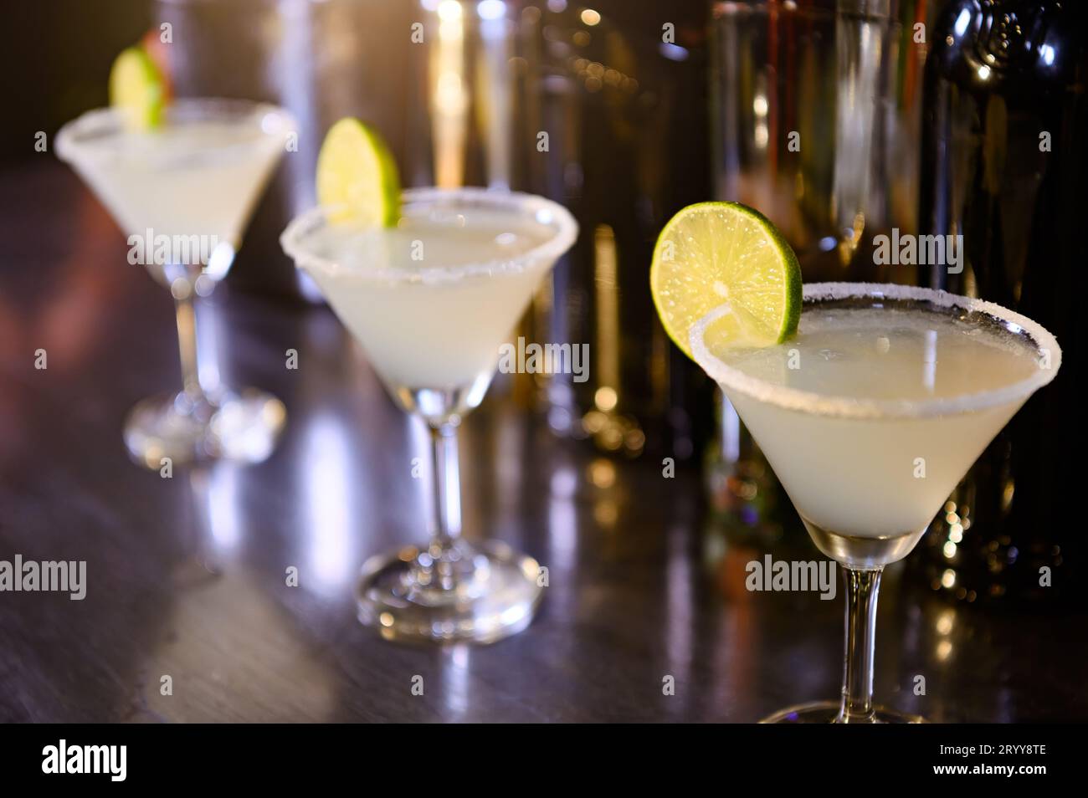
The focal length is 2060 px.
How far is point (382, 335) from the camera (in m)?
0.699
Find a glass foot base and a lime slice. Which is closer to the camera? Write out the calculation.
Glass foot base: pixel (450, 593), depth ~ 73.4 cm
Lime slice: pixel (726, 276), depth ~ 61.7 cm
Compare the depths: 61.7 < 73.4
Answer: lime slice
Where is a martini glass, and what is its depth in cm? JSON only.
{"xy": [441, 377], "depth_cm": 71.4}
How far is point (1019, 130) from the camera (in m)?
0.638
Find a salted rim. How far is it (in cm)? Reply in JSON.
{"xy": [882, 406], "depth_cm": 55.7}
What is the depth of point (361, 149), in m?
0.702
